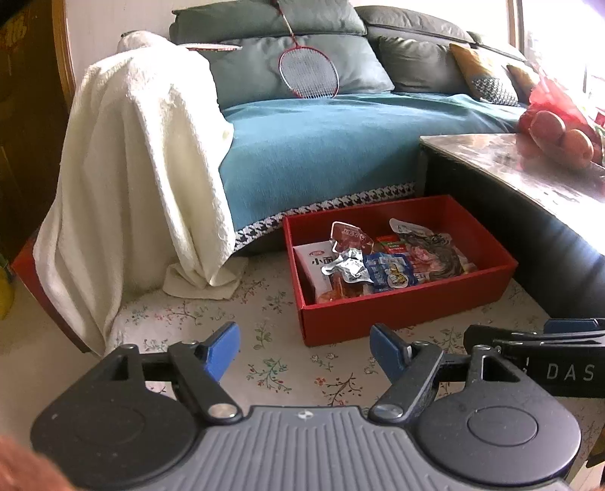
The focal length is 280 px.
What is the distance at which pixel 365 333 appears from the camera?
308mm

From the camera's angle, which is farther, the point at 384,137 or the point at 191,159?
the point at 384,137

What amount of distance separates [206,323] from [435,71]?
4.333ft

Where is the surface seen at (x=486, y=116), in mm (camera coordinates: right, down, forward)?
(479, -383, 554)

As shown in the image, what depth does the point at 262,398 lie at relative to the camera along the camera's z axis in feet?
0.870

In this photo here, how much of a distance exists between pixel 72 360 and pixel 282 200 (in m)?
0.556

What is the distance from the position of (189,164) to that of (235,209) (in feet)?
0.287

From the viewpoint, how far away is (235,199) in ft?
1.191

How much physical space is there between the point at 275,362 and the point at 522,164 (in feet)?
1.621

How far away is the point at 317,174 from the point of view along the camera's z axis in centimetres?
39.3

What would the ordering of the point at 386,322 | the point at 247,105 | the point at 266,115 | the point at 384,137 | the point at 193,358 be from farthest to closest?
the point at 247,105 → the point at 266,115 → the point at 384,137 → the point at 386,322 → the point at 193,358

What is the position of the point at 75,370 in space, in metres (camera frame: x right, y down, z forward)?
(-0.492, 0.232, 0.418)

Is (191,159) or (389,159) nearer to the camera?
(191,159)

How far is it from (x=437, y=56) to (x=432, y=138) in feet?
3.182

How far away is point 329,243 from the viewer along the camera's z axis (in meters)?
0.383

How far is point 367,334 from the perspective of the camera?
31.1 centimetres

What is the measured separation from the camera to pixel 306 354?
0.994 feet

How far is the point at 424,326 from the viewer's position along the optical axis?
31.4 cm

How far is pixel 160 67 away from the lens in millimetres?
252

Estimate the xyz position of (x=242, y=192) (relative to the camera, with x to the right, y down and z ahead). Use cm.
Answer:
(-8.4, -9.4, 36.6)

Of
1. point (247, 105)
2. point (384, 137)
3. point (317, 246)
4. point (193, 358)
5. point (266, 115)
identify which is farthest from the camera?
point (247, 105)

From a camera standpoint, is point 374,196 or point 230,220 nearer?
point 230,220

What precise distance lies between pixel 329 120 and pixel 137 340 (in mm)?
513
